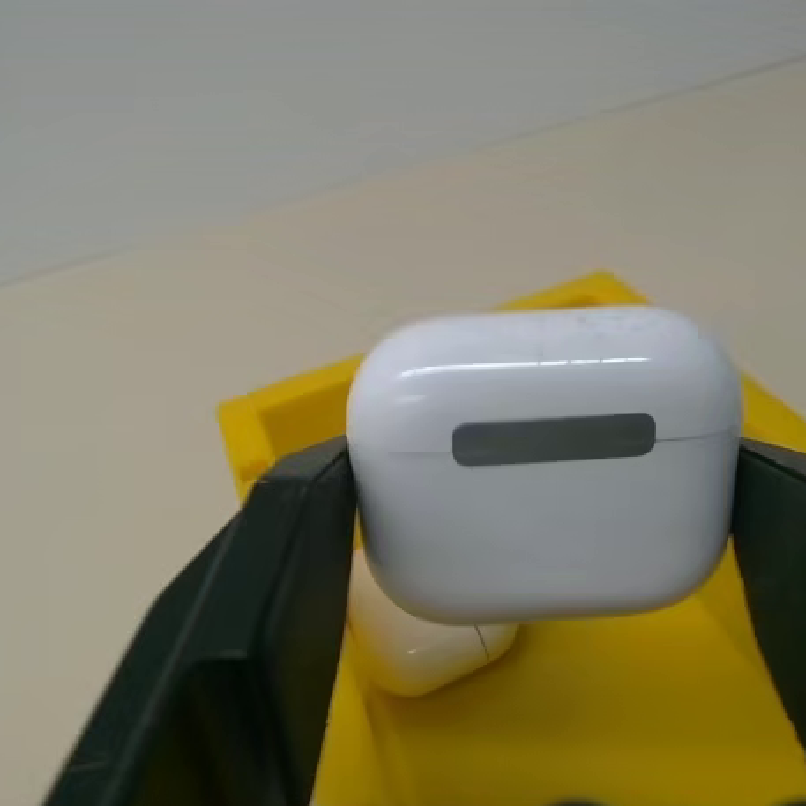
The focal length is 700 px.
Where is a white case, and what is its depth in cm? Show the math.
Position in the image: (545, 454)
Edge pixels: (355, 475), (735, 455)
Size in the image = √((735 − 355)² + (475 − 455)²) = 381 px
Actual size ≈ 4.9 cm
Depth = focal length × actual size / size in the image = 700 × 4.9 / 381 = 9.0 cm
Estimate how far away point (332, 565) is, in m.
0.08
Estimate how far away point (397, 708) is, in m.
0.17
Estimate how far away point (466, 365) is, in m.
0.09
